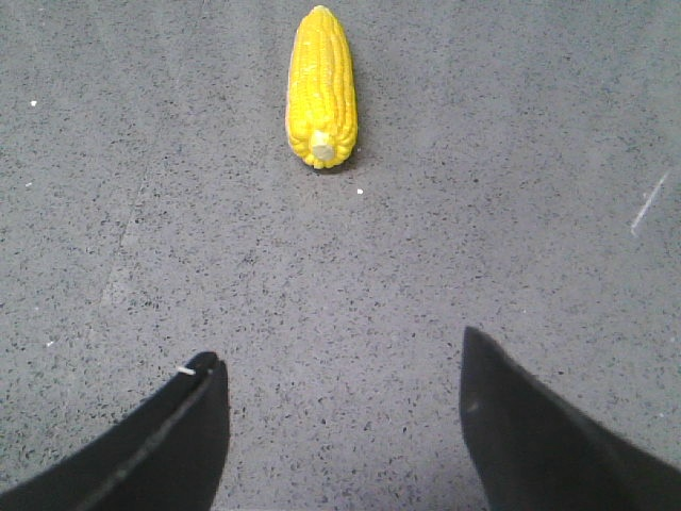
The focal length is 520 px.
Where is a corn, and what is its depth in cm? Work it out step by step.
Pixel: (320, 101)
Edge pixels: (288, 87), (353, 87)
Size in the image = 353 - 288 = 65 px
True size ~ 4.6 cm
Distance from the camera = focal length * true size / size in the image = 520 * 4.6 / 65 = 36.8 cm
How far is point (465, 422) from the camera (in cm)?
11.6
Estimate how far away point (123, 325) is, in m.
0.305
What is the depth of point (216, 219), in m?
0.352
